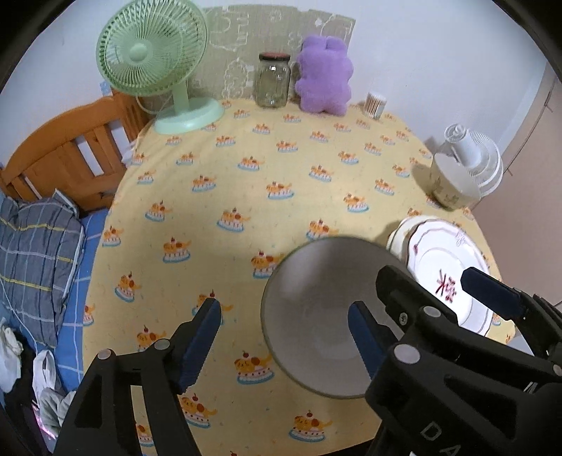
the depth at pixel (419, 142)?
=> About 46.2 centimetres.
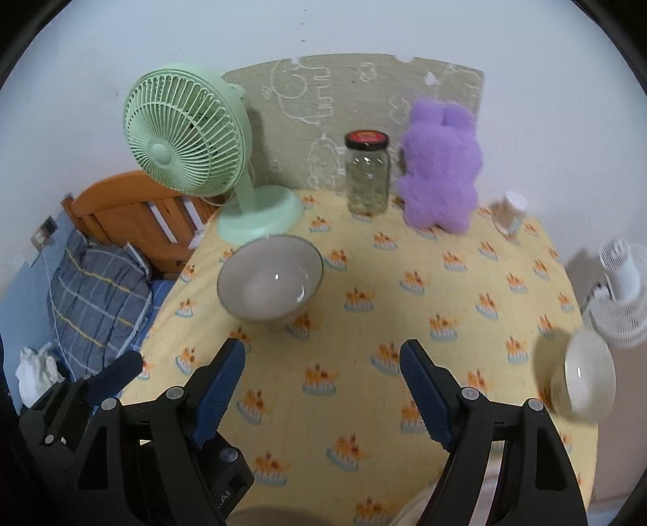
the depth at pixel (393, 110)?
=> About 34.6 centimetres.
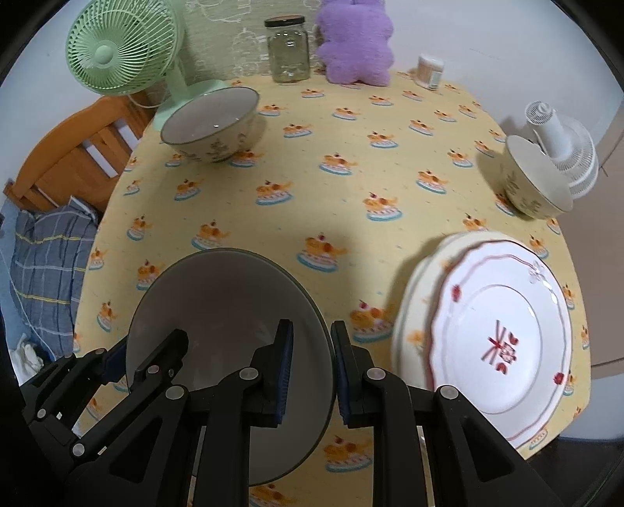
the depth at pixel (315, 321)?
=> About 10.3 centimetres.
